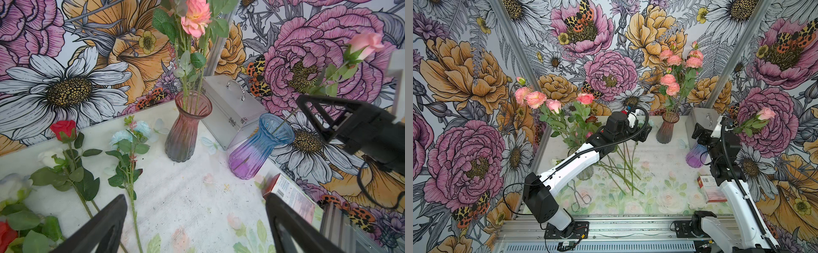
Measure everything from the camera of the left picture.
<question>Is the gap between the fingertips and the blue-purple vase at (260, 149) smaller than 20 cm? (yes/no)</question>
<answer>no</answer>
